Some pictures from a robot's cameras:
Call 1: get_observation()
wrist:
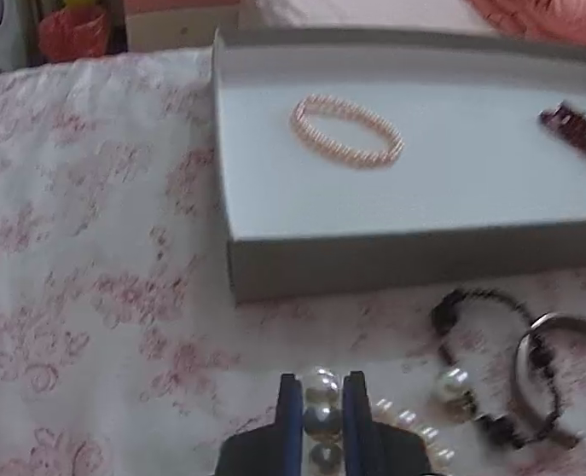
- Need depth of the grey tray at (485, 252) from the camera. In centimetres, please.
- The distance between the camera and the grey tray at (485, 252) comes out to 20.8 centimeters.
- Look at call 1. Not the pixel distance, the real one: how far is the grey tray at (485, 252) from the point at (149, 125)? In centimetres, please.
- As the crow flies, the grey tray at (485, 252) to the point at (149, 125) is 20.6 centimeters.
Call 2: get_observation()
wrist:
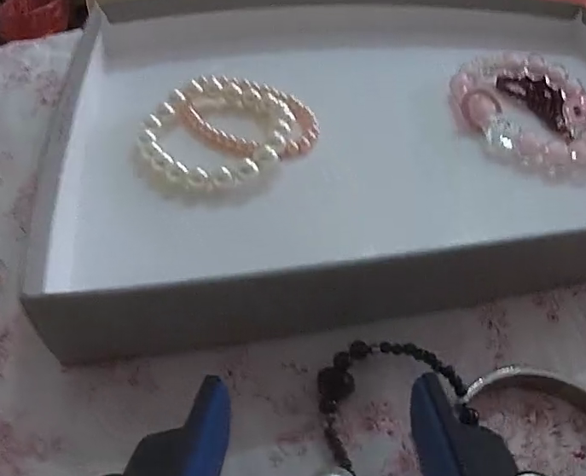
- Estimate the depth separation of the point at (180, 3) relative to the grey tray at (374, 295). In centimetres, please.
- Relative to the camera, the point at (180, 3) is deeper than the grey tray at (374, 295) by 12.2 centimeters.
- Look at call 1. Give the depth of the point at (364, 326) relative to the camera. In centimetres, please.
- The distance between the camera and the point at (364, 326) comes out to 20.3 centimeters.
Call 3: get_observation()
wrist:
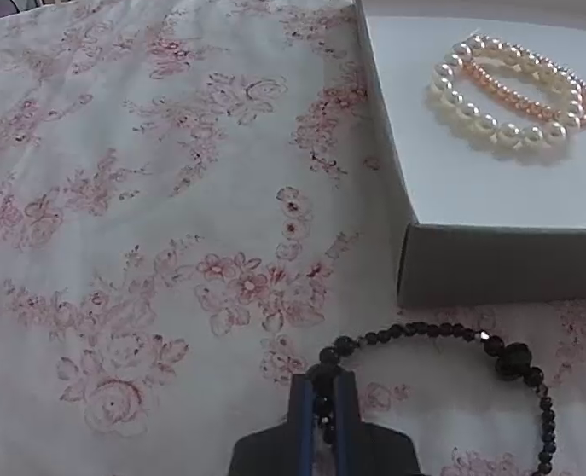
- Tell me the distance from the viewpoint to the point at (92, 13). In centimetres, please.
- The estimated depth of the point at (92, 13) from the camera is 29.9 centimeters.
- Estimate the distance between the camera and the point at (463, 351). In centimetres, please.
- In this image, the depth of the point at (463, 351) is roughly 13.7 centimeters.
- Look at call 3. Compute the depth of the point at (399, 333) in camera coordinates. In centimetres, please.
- The camera depth at the point at (399, 333) is 14.0 centimeters.
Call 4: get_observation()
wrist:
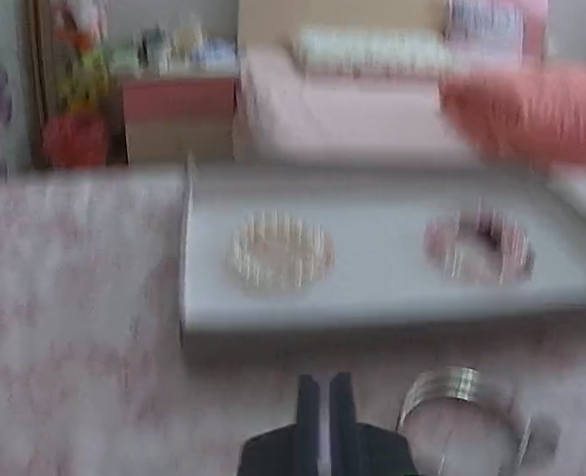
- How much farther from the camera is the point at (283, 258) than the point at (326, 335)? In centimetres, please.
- Taking the point at (326, 335) as the reference, the point at (283, 258) is farther away by 9.6 centimeters.
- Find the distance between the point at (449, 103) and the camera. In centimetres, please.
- From the lens, the point at (449, 103) is about 159.5 centimeters away.
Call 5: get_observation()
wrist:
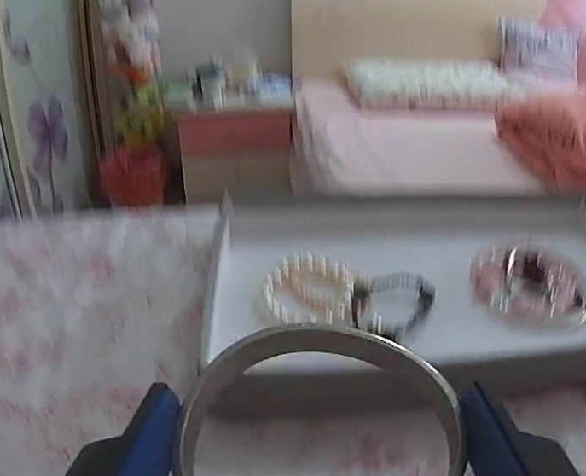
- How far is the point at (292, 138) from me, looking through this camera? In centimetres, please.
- The z-distance from the camera to the point at (292, 138) is 198.4 centimeters.
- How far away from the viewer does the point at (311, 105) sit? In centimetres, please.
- The camera depth at the point at (311, 105) is 189.4 centimeters.
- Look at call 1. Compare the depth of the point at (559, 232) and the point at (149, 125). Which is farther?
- As for the point at (559, 232) and the point at (149, 125), the farther away is the point at (149, 125).
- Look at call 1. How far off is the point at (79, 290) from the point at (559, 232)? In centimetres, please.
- The 3D distance between the point at (559, 232) and the point at (79, 290) comes to 20.7 centimeters.
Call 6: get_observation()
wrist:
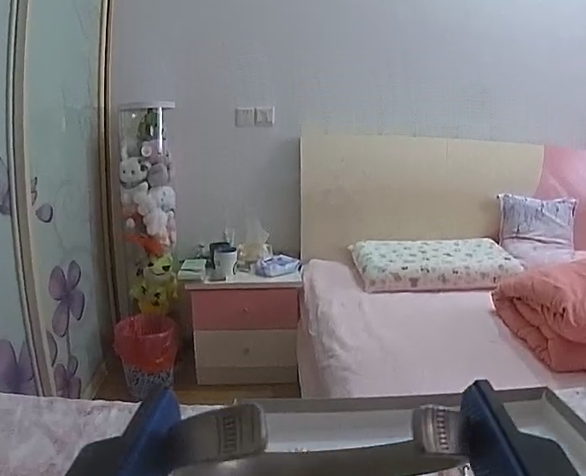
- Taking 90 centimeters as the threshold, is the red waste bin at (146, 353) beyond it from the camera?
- Yep
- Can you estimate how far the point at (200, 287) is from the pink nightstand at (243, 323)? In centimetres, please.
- distance from the pink nightstand at (243, 323) to the point at (200, 287) is roughly 22.5 centimeters
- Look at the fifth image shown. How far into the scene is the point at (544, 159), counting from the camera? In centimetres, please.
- The z-distance from the camera to the point at (544, 159) is 132.8 centimeters.
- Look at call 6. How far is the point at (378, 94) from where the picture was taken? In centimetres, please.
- The point at (378, 94) sits 231.8 centimeters from the camera.
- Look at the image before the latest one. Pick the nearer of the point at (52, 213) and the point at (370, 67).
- Of the point at (370, 67) and the point at (52, 213), the one nearer the lens is the point at (52, 213).
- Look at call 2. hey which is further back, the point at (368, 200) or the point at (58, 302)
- Given the point at (368, 200) and the point at (58, 302), the farther one from the lens is the point at (368, 200).
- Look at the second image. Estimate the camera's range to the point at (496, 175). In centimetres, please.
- Measured from the camera, the point at (496, 175) is 21.5 centimeters away.
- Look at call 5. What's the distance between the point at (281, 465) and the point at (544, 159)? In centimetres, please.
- The direct distance between the point at (281, 465) and the point at (544, 159) works out to 134.3 centimeters.
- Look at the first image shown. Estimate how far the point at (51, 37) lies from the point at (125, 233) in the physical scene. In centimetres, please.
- Taking depth into account, the point at (125, 233) and the point at (51, 37) are 173.3 centimeters apart.
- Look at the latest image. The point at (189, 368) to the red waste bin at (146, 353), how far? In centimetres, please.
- The point at (189, 368) and the red waste bin at (146, 353) are 29.5 centimeters apart.
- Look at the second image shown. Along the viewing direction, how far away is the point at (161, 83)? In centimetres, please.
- In camera coordinates, the point at (161, 83) has a depth of 25.6 centimeters.
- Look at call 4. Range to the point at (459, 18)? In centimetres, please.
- The point at (459, 18) lies at roughly 209.8 centimeters from the camera.
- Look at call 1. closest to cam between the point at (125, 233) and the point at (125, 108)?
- Weighing the point at (125, 233) against the point at (125, 108) for camera distance, the nearer is the point at (125, 233).
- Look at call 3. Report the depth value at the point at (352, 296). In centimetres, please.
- By my estimate, the point at (352, 296) is 15.1 centimeters from the camera.
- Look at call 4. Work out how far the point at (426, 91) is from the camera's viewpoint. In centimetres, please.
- In camera coordinates, the point at (426, 91) has a depth of 180.9 centimeters.
